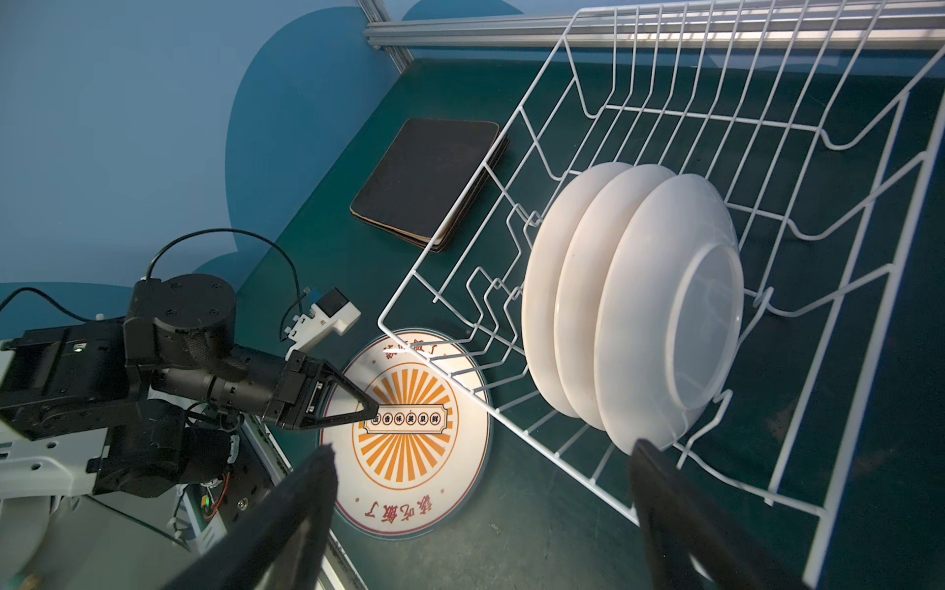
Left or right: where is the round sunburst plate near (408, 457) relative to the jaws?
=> left
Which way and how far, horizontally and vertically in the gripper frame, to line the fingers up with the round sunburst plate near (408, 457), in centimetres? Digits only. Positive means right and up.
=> (-7.4, -26.7)
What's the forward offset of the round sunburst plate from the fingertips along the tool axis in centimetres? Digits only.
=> 18.8
